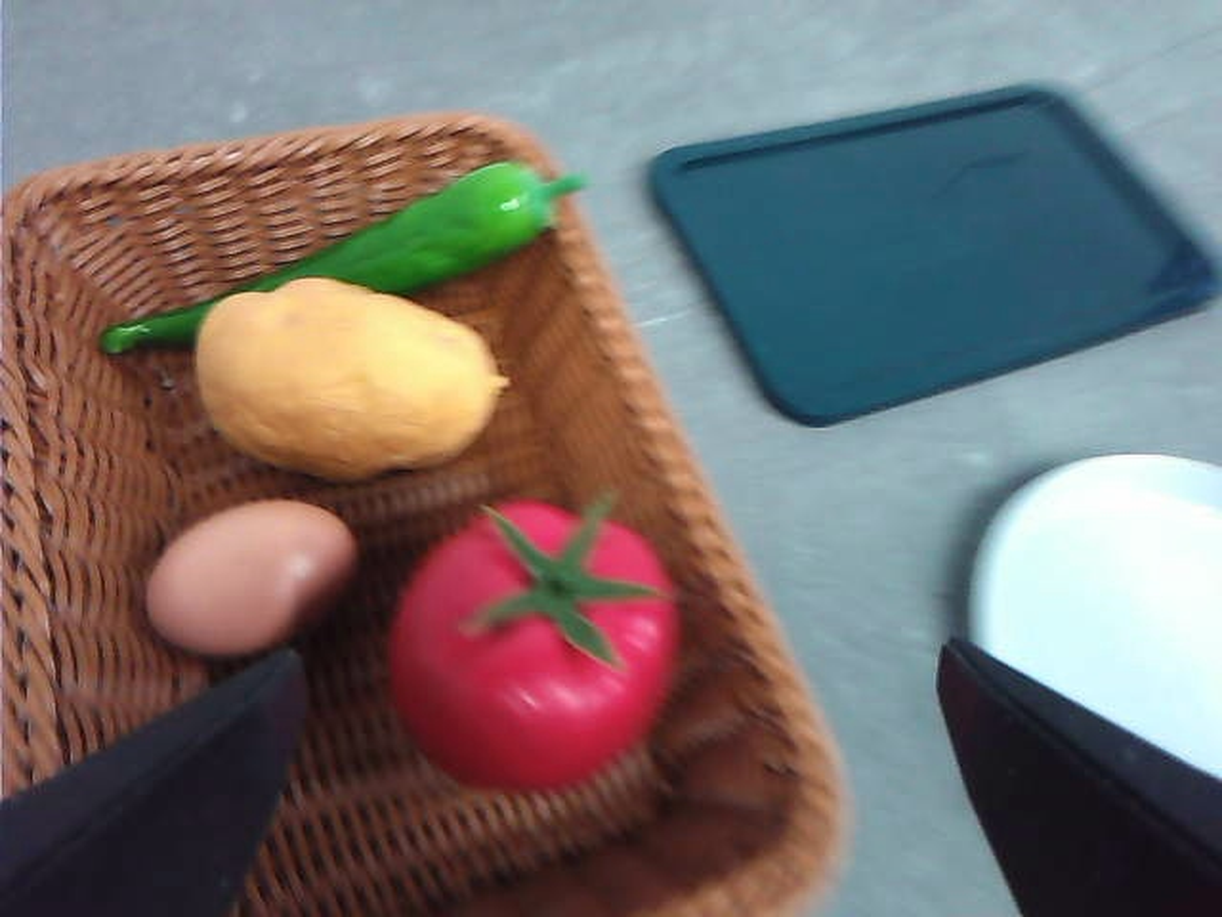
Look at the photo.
1. In a left-right mirrored copy of the photo, which side of the brown egg at (x=251, y=575) is the red tomato at (x=537, y=648) on, left or right?
left
2. To pan the camera from the red tomato at (x=537, y=648) toward the brown egg at (x=251, y=575), which way should it not turn, left or right?
right
3. Which side edge, left or right, would the brown wicker basket at (x=96, y=440) leave the frame through if it took the longest horizontal path out?
right
